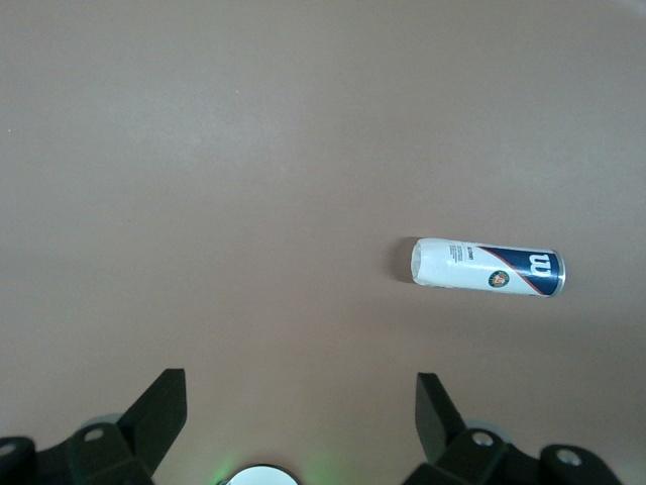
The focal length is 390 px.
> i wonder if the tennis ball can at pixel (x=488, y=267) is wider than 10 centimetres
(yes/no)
no
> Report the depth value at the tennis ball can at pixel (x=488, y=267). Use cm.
approximately 57 centimetres
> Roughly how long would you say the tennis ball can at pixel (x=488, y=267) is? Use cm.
approximately 23 centimetres
